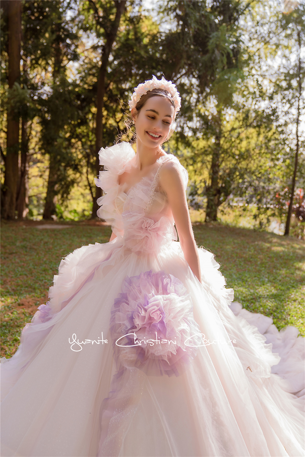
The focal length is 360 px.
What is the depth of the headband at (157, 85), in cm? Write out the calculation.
Edges: (128, 101), (180, 100)
True size ≈ 20.0 cm
Apparent size = sqrt((180 - 128)^2 + (101 - 100)^2) = 52 px
Depth = focal length * true size / apparent size = 360 * 20.0 / 52 = 138.5 cm
